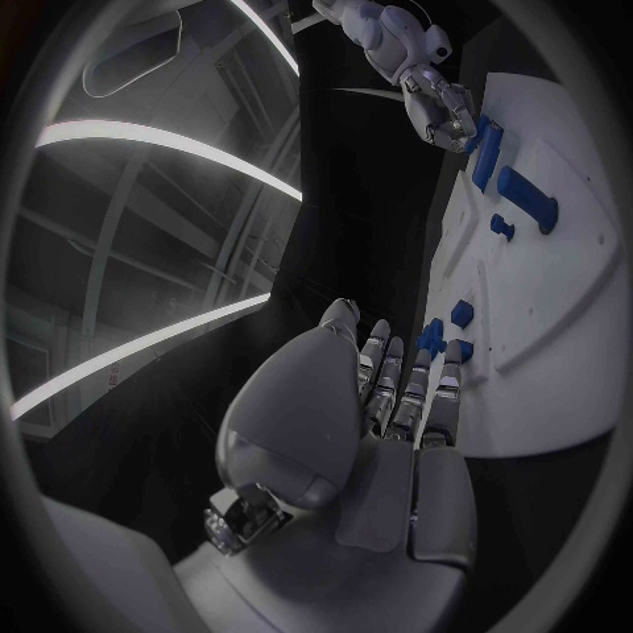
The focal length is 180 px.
Checking: how far is pixel (466, 314) from my camera right now? Measure in inches.
=> 4.4 in
